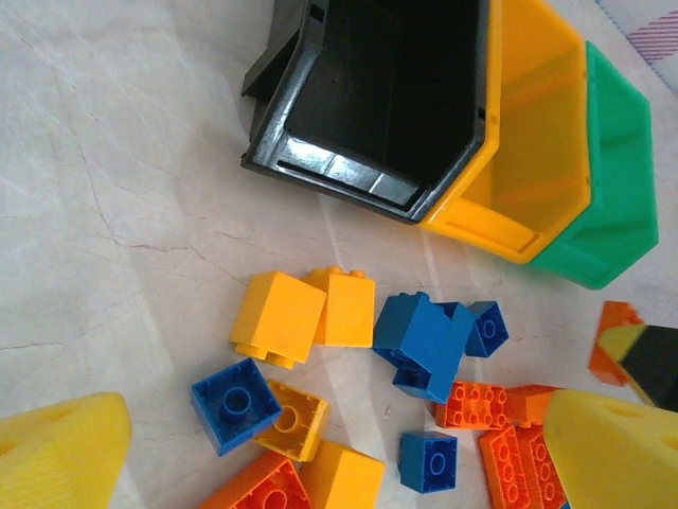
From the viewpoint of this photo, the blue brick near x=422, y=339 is 25.5 centimetres away.
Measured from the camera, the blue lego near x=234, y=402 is 20.0 centimetres away.
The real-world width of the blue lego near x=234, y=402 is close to 3.3 centimetres.
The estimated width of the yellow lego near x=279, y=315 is 4.1 centimetres.
